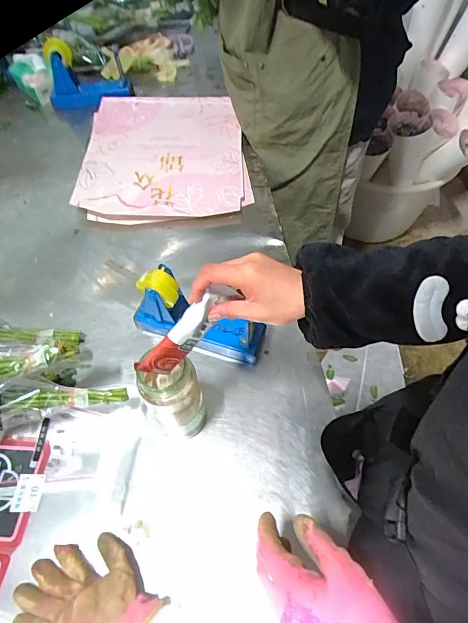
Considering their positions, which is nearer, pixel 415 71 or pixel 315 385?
pixel 315 385

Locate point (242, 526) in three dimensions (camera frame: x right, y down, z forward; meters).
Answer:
(0.011, 0.271, 0.496)

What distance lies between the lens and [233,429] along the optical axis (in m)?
0.559

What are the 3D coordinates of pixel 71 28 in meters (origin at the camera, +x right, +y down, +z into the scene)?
(-0.427, -0.743, 1.036)

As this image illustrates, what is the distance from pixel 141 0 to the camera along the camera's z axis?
1.062m

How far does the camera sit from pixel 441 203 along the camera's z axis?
6.006 feet

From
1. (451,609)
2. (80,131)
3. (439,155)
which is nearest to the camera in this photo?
(451,609)

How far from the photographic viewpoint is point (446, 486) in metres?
0.248

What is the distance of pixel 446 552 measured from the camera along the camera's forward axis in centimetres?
24.9

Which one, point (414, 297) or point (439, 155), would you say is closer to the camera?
point (414, 297)

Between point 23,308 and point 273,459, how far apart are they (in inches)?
19.13

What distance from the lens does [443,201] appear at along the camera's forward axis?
1.833 m

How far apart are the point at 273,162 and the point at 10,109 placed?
26.26 inches

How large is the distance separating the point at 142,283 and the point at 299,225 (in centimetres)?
58.1

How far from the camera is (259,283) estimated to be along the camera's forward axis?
1.201 ft

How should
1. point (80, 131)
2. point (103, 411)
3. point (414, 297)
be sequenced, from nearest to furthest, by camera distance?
point (414, 297), point (103, 411), point (80, 131)

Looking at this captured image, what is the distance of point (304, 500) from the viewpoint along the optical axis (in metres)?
0.508

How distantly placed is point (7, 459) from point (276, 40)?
0.831 meters

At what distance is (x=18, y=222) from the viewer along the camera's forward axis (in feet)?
2.564

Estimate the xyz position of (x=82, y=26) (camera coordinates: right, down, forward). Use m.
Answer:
(-0.386, -0.725, 1.005)

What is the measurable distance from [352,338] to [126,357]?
0.369 metres

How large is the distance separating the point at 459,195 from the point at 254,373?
5.590 feet

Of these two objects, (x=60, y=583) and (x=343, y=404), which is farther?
(x=343, y=404)
